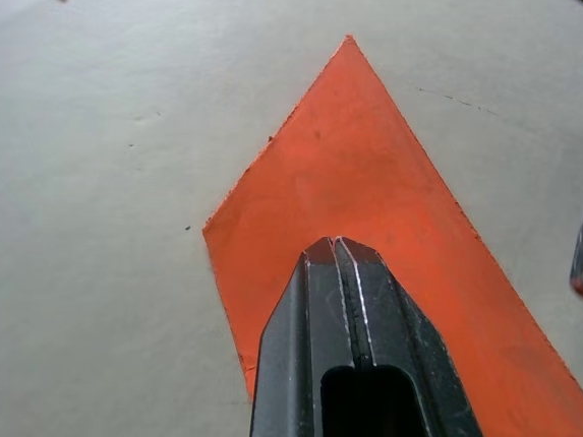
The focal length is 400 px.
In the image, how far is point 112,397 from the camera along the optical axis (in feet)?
0.266

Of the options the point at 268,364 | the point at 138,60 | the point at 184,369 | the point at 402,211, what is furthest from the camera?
the point at 138,60

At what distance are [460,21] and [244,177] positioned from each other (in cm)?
12.6

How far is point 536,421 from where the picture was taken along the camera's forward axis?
0.082 m

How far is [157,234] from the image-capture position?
0.103m

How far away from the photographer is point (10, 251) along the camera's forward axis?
97 mm

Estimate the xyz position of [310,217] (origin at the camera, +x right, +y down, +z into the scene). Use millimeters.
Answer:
(5, 0, 109)

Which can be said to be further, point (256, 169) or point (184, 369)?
point (256, 169)

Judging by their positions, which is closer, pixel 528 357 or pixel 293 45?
pixel 528 357

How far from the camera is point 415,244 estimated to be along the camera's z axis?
0.105 metres

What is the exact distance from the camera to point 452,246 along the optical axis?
0.346 ft

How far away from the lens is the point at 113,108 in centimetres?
12.6

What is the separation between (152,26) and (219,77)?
38 millimetres

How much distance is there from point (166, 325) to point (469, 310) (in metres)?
0.072

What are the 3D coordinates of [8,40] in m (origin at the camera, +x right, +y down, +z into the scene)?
(-0.097, -0.061, 0.139)

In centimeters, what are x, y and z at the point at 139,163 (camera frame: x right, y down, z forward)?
(-4.3, -1.6, 11.5)

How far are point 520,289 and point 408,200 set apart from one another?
3.7cm

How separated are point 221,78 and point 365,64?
5.3 cm

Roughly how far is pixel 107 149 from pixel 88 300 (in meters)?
0.046

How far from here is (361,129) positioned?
126 millimetres

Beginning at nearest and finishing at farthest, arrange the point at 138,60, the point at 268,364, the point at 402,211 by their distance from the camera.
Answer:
1. the point at 268,364
2. the point at 402,211
3. the point at 138,60

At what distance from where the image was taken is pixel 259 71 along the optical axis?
0.140 metres

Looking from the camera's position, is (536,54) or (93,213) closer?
(93,213)
